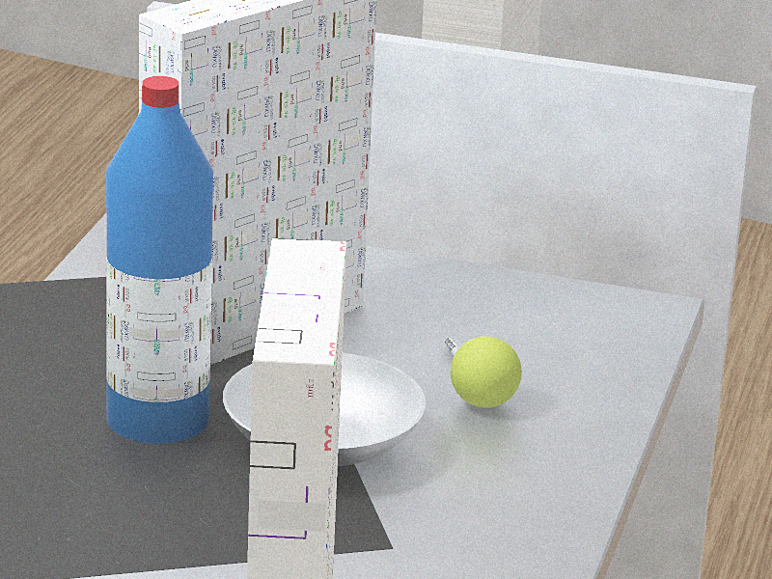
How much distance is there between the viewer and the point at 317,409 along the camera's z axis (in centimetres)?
178.6

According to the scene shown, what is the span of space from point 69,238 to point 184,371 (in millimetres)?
2291

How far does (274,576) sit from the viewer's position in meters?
1.845

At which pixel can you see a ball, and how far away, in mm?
(485, 372), 2304 mm

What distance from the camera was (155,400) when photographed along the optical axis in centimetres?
224.0

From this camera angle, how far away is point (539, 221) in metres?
2.712

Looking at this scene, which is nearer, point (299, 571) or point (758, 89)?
point (299, 571)

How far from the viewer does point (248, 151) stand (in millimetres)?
2326

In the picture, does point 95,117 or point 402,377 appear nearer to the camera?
point 402,377

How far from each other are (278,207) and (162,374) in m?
0.226

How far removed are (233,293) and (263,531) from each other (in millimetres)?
573

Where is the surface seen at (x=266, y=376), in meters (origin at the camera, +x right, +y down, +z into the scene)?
(-0.079, 0.058, 1.776)

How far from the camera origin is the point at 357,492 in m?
2.200

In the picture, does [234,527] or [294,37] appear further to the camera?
[294,37]

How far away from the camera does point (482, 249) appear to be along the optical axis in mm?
2743

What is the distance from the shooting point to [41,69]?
517.2cm

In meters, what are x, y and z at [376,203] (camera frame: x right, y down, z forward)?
(-0.009, -0.089, 2.754)

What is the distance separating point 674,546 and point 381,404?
63.5 cm

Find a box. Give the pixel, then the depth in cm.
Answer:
(271, 134), 233.9 cm
